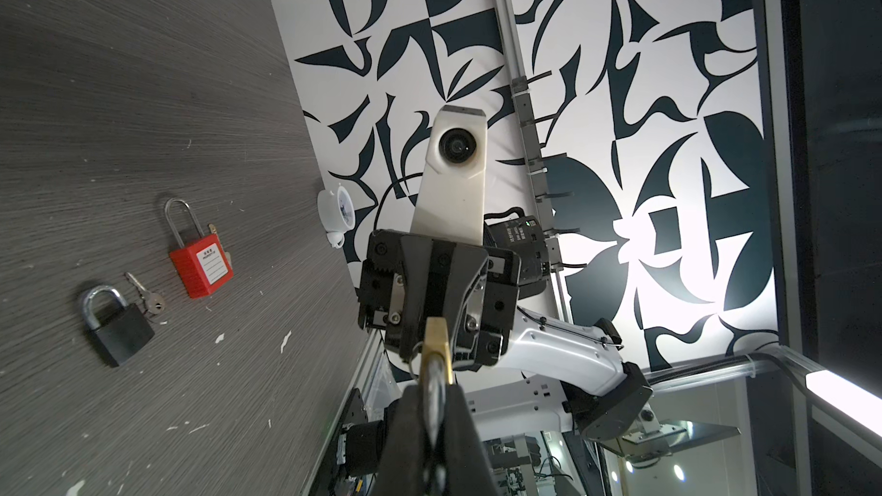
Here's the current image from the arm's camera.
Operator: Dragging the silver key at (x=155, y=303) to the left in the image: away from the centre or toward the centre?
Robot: Away from the centre.
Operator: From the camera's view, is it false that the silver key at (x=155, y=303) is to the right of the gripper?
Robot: Yes.
